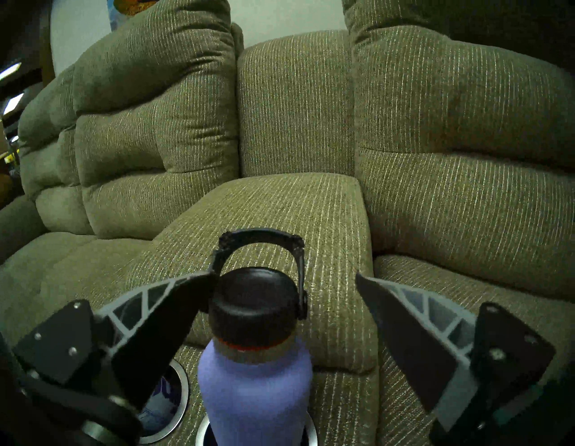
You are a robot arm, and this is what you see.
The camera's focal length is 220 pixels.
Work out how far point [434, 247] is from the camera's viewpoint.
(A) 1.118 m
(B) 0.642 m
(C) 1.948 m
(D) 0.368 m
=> D
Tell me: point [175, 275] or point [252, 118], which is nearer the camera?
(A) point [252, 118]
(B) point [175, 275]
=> B
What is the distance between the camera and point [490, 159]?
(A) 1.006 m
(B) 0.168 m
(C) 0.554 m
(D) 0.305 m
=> D
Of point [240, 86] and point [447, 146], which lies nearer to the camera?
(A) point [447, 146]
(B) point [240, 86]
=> A
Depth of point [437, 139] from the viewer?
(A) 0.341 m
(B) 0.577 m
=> A
